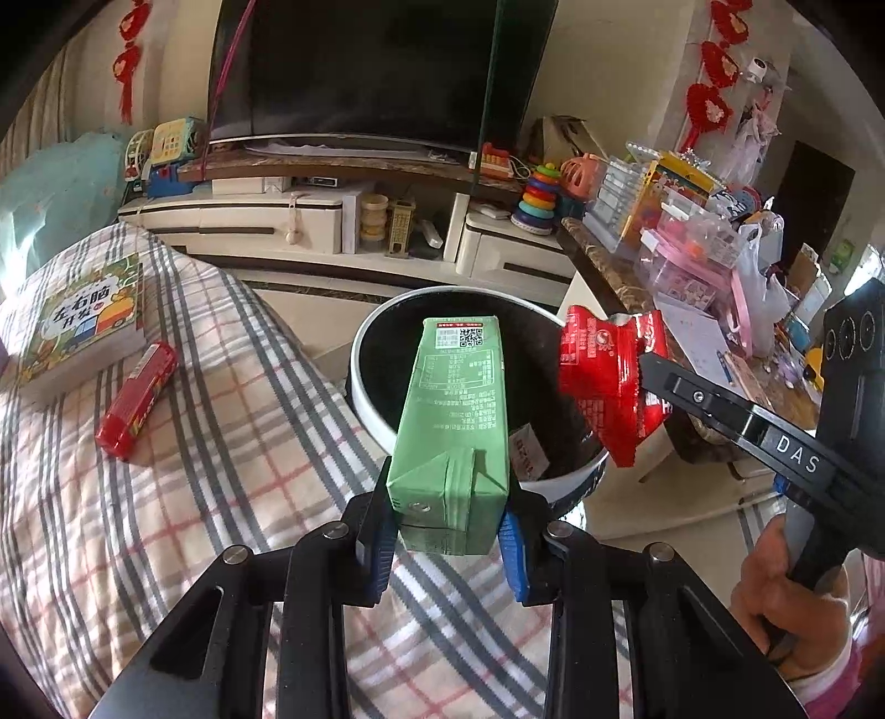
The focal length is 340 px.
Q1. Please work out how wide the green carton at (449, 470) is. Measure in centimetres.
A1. 3

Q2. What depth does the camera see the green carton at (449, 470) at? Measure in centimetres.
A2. 9

